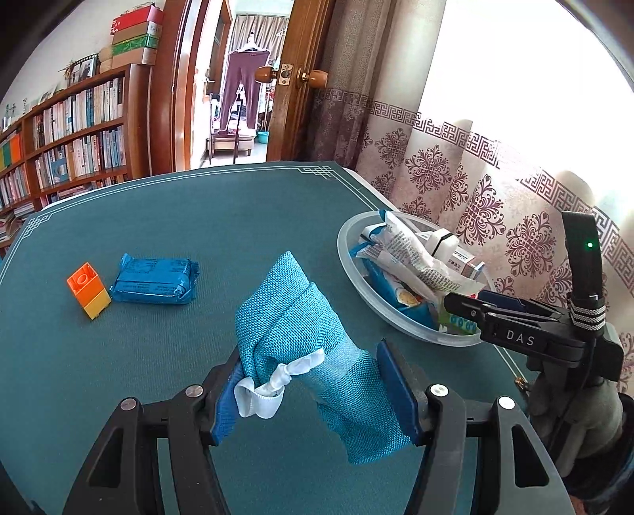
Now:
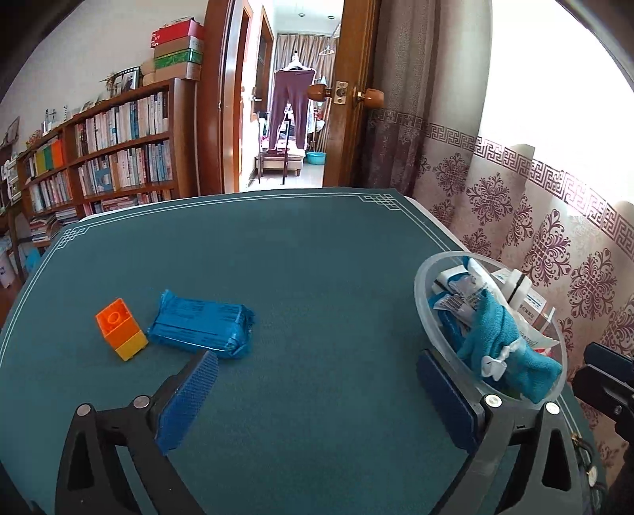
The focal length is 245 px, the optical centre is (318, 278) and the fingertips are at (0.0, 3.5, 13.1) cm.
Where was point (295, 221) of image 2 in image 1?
[238, 192]
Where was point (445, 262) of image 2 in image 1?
[372, 219]
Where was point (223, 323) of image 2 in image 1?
[173, 274]
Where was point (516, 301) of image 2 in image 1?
[441, 253]
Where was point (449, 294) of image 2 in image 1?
[371, 245]
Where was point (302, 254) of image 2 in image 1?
[242, 219]
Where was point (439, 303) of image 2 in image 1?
[361, 252]
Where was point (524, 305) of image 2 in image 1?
[451, 258]
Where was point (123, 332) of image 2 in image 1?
[90, 291]
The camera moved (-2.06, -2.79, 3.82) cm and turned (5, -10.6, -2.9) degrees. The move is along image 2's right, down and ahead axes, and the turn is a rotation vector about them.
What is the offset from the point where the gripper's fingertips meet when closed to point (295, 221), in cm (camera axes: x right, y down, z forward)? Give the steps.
Match in image 1: (238, 192)
Lens distortion: small
Without the rotation = (238, 192) rotated by (-5, 10.6, 2.9) degrees = (291, 216)
Disparity in y = 216 - 221 = -5 px, too small to triangulate
Depth ≈ 36.4 cm
Right of the camera ≈ -3.6 cm
Down from the camera ≈ -8.7 cm
Offset = (right, down, depth) - fingertips = (-3.6, -8.7, 36.4) - (0.0, 3.5, 13.1) = (-3.6, -12.2, 23.3) cm
Between the fingers? no
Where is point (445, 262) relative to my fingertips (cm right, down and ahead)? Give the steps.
Match in image 1: (372, 219)
Lens distortion: too large to triangulate
Depth ≈ 27.4 cm
Right of the camera ≈ 15.7 cm
Down from the camera ≈ -2.0 cm
Offset = (right, down, depth) - fingertips = (15.7, -2.0, 27.4) - (0.0, 3.5, 13.1) = (15.7, -5.5, 14.3) cm
Between the fingers? no
